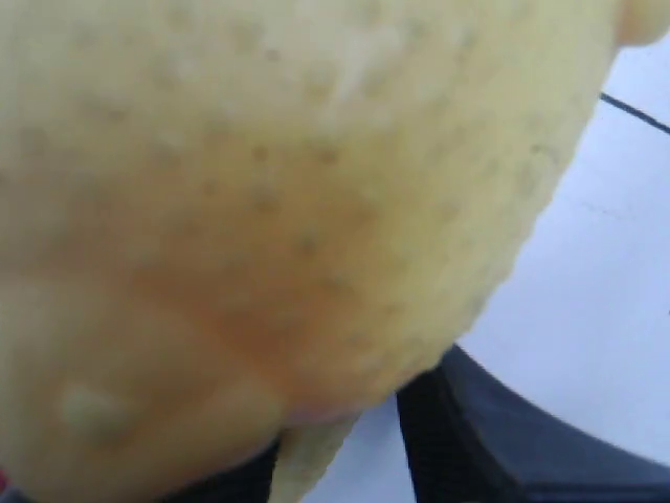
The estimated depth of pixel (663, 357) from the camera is 128 mm.
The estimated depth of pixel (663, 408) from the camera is 131 mm.
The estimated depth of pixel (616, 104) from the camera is 117 mm.
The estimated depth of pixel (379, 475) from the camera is 135 mm.
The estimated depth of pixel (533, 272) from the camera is 124 mm.
